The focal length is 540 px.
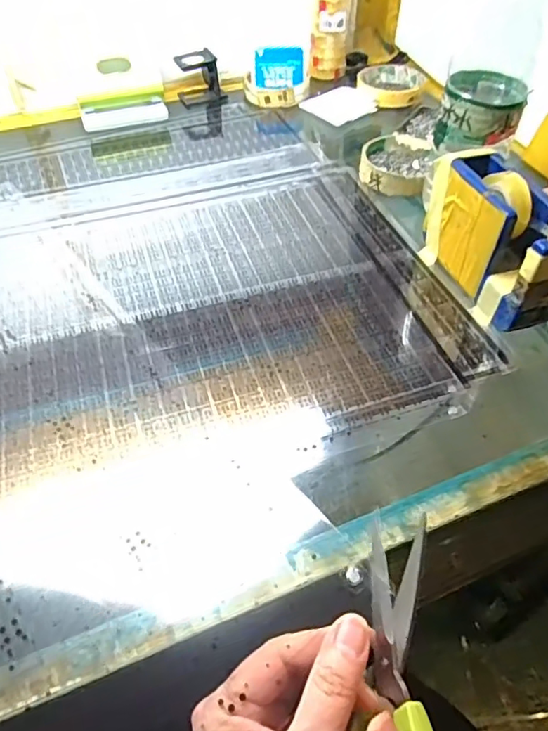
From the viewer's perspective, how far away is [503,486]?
1.077 ft

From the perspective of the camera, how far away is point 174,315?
418mm

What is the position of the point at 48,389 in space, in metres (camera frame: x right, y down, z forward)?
(-0.155, 0.016, 0.370)

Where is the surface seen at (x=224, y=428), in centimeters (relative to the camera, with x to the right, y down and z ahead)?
(-3.2, 4.0, 34.3)

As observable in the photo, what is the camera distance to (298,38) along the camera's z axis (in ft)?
2.319

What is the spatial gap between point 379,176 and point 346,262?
0.432 ft

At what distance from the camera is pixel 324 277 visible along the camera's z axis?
44.7 cm

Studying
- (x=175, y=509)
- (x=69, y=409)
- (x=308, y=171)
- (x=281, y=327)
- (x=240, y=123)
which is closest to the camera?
(x=175, y=509)

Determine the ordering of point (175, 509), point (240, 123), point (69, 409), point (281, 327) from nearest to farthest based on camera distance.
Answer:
point (175, 509)
point (69, 409)
point (281, 327)
point (240, 123)

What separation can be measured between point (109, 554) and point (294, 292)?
0.791 feet

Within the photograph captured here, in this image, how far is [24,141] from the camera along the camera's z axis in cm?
68.8

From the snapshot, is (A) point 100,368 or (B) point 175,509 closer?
(B) point 175,509

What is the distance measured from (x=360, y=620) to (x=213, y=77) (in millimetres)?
650

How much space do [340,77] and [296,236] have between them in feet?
1.238

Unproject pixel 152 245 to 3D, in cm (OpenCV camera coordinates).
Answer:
(-10.8, -10.7, 47.8)

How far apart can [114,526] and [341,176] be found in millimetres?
417

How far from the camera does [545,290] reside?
1.215 ft

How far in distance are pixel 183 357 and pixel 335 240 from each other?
18.8cm

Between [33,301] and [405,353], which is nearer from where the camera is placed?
[405,353]

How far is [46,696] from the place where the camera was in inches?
9.96

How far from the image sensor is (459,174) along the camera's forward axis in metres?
0.409

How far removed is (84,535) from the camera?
0.298m

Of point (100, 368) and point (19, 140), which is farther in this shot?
point (19, 140)
